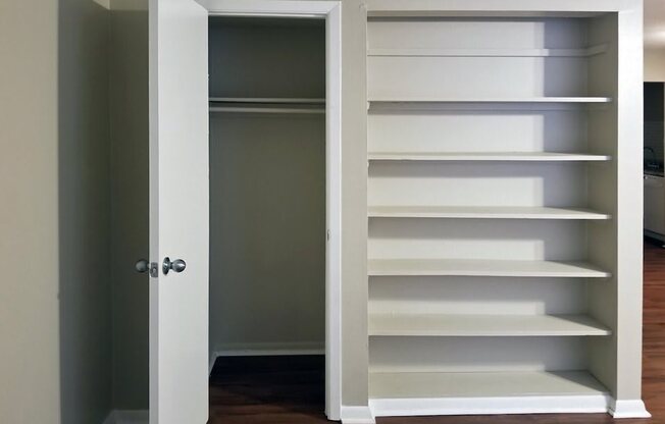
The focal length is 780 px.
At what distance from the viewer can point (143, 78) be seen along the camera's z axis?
373 centimetres

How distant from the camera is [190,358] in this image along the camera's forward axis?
3.47m

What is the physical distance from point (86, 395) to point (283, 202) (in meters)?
2.14

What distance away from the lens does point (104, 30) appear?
12.0ft

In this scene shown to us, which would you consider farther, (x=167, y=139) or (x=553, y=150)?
(x=553, y=150)

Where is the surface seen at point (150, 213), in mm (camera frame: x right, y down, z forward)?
(-705, 6, 3016)

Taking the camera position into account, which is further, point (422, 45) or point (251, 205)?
point (251, 205)

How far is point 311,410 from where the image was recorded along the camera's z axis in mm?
4074

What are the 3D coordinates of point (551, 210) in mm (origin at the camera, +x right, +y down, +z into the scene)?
(1164, -8, 4141)

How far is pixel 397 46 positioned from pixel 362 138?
633 mm

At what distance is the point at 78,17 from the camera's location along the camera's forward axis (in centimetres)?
329

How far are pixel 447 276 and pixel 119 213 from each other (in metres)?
1.77

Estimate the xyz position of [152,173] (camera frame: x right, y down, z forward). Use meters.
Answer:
(-0.70, -0.15, 3.02)

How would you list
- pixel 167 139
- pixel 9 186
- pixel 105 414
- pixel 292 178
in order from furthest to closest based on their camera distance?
pixel 292 178
pixel 105 414
pixel 167 139
pixel 9 186

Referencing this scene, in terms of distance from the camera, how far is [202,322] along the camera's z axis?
3.69 metres

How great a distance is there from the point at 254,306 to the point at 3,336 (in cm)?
280

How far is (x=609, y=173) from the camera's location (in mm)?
4016

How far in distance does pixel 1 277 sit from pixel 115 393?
1472 millimetres

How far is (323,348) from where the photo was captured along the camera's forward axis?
5.29 metres

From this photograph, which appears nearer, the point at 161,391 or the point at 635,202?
the point at 161,391

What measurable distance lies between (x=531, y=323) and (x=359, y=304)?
37.2 inches

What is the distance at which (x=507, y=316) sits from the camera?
427cm

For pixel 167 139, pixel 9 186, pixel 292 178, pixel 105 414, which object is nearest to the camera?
pixel 9 186
